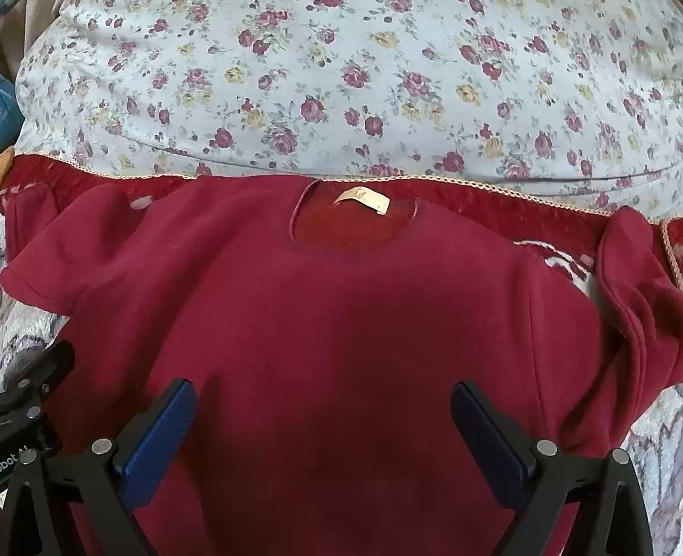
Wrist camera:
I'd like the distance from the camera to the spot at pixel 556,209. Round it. It's roughly 29cm from the lens.
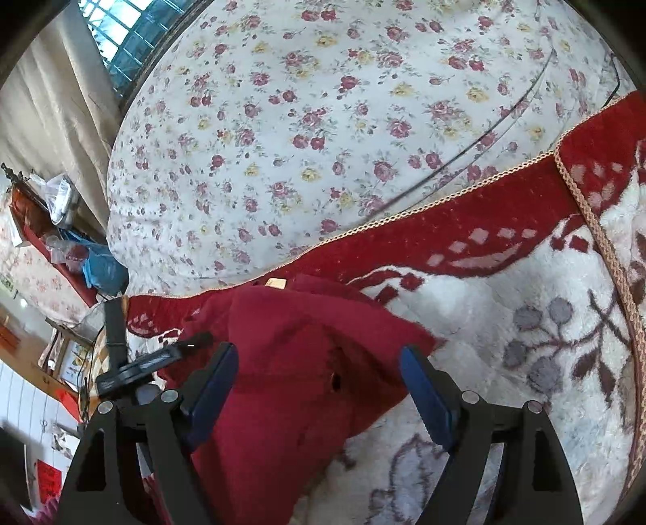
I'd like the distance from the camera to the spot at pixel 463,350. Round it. It's roughly 16cm from the lens.
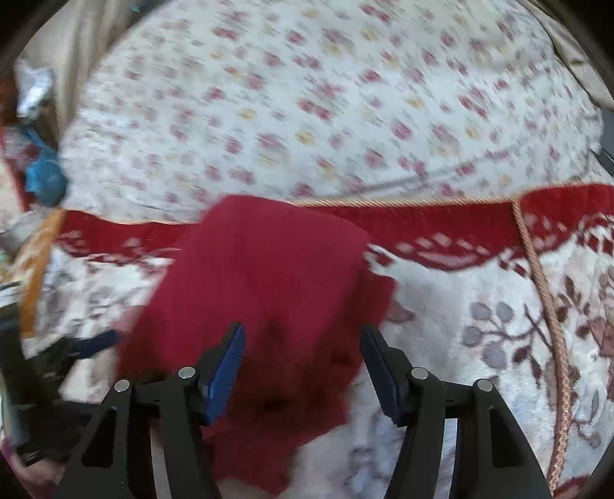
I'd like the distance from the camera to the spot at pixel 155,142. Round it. It's roughly 35cm from the lens.
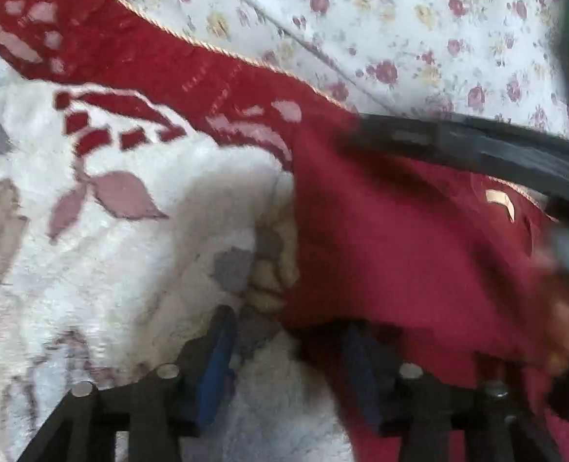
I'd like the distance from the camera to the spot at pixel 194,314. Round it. It's roughly 12cm from the lens.
